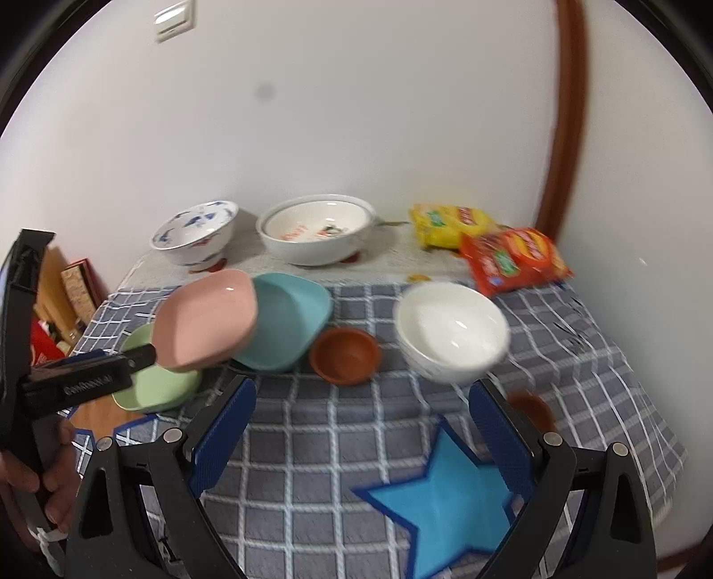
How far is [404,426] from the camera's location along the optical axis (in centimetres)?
24.2

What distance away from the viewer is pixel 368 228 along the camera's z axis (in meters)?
0.415

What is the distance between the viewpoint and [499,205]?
561 mm

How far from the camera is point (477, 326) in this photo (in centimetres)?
29.6

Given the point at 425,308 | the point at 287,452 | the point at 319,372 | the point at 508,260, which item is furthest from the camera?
the point at 508,260

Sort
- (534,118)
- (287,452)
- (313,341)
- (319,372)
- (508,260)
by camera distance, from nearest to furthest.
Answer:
1. (287,452)
2. (319,372)
3. (313,341)
4. (508,260)
5. (534,118)

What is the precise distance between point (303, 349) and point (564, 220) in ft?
2.121

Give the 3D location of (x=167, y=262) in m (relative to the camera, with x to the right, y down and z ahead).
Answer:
(-0.408, -0.086, 0.469)

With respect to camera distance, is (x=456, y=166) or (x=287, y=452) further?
(x=456, y=166)

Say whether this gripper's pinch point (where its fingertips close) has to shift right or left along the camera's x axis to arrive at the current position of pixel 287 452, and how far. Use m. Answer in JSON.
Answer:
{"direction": "left", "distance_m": 0.071}

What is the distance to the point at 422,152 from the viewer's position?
0.479m

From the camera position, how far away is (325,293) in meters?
0.341

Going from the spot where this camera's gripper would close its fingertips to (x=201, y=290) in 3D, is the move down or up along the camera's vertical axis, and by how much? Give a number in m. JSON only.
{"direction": "up", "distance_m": 0.055}

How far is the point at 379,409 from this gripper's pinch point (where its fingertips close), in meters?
0.132

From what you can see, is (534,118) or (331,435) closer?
(331,435)

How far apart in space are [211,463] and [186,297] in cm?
31.9

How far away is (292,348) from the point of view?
312mm

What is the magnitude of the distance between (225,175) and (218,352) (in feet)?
1.345

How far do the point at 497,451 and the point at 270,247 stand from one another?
0.401 meters

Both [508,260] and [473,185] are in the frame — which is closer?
[508,260]

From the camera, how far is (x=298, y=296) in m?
0.364

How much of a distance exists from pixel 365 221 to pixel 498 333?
28.4cm

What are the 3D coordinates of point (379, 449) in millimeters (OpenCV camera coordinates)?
(16, 134, 228)

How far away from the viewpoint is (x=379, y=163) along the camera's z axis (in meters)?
0.492

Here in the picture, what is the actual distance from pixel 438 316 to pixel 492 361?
0.325 ft

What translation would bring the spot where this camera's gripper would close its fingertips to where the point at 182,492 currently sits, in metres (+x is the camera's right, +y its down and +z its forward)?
(-0.044, 0.009, -0.086)

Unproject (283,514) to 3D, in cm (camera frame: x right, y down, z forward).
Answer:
(-6.8, 18.1, 17.7)
